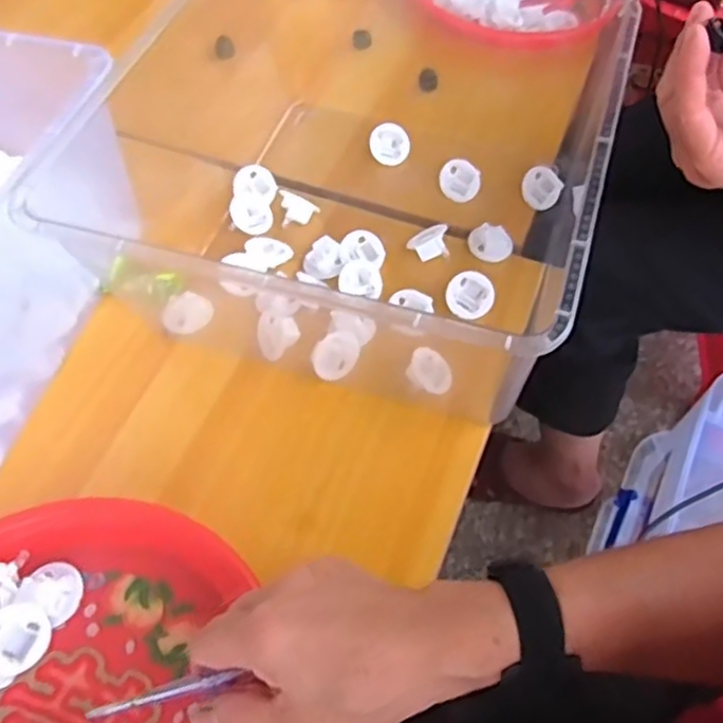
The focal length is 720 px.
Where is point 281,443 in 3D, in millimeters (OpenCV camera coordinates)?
(-46, 50, 476)

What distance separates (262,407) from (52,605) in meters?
0.154

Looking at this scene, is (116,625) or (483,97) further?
(483,97)

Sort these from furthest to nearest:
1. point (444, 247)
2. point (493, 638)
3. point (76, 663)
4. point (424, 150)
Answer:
point (424, 150) > point (444, 247) > point (76, 663) > point (493, 638)

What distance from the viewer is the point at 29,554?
1.479 feet

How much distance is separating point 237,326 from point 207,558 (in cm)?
15.7

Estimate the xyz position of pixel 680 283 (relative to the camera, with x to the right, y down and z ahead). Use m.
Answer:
(0.274, -0.066, 0.571)

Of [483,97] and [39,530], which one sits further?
[483,97]

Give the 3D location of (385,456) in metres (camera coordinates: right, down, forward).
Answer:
(0.019, 0.058, 0.460)

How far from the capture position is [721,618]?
31.1 cm

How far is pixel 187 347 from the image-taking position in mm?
511

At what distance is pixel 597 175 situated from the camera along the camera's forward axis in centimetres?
36.3

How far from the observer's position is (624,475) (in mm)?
943

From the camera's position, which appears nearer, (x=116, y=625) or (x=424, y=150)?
(x=116, y=625)

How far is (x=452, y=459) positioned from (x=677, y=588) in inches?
6.41

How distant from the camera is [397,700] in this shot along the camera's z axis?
1.005 ft

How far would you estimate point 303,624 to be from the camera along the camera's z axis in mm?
317

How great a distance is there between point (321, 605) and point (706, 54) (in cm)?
31.5

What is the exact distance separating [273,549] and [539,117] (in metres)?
0.390

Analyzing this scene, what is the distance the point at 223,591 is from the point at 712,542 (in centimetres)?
26.1

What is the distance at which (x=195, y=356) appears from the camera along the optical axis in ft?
1.671

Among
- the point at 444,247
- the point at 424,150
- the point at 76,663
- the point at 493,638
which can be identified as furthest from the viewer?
the point at 424,150

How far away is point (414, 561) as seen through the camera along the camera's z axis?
1.433 feet
